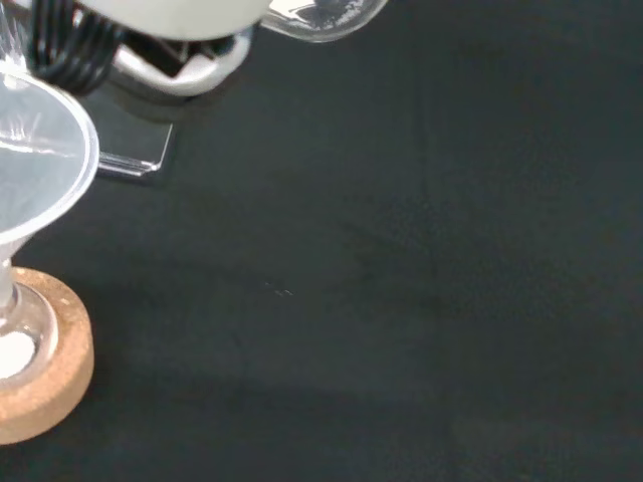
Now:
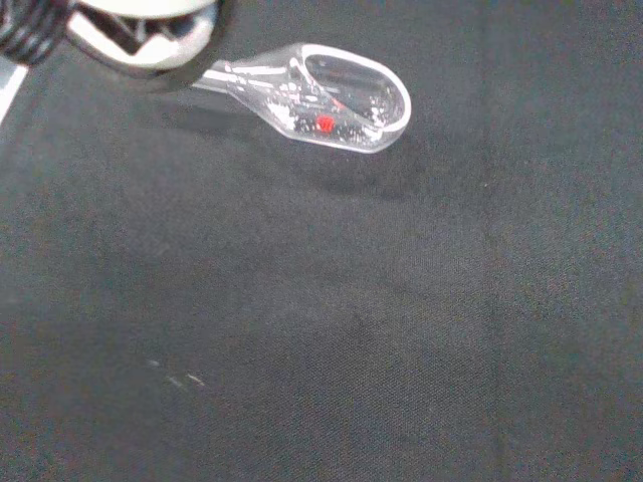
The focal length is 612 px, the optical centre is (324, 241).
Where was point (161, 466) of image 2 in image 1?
[279, 331]
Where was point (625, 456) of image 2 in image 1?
[501, 334]
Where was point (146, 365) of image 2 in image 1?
[262, 285]
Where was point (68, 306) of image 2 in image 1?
[217, 255]
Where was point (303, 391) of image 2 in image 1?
[345, 300]
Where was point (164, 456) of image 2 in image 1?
[280, 327]
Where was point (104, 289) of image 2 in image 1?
[234, 247]
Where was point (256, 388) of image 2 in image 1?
[321, 298]
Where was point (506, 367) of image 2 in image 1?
[444, 292]
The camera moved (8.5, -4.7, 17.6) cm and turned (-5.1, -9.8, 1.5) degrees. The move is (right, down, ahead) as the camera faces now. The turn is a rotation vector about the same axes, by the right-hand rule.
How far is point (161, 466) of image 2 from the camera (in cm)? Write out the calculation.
Same point in image 1: (279, 331)
Lens distortion: small
With the camera's turn undone = (279, 331) rotated by (5.1, 9.8, -1.5) degrees = (386, 276)
Disparity in x = 386 - 161 = 225 px
Pixels from centre = 386 - 324 = 62 px
Depth = (focal length * move right - pixels from centre * move ahead) / disparity = (612 * 8.5 - 62 * 17.6) / 225 = (5202 - 1091.2) / 225 = 4110.8 / 225 = 18.3 cm
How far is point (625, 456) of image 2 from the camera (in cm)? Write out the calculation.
Same point in image 1: (501, 334)
Lens distortion: small
With the camera's turn undone = (501, 334) rotated by (5.1, 9.8, -1.5) degrees = (621, 277)
Disparity in y = 277 - 456 = -179 px
Pixels from centre = 277 - 241 = 36 px
Depth = (focal length * move down - pixels from centre * move ahead) / disparity = (612 * (-4.7) - 36 * 17.6) / (-179) = (-2876.4 - 633.6) / (-179) = -3510 / (-179) = 19.6 cm
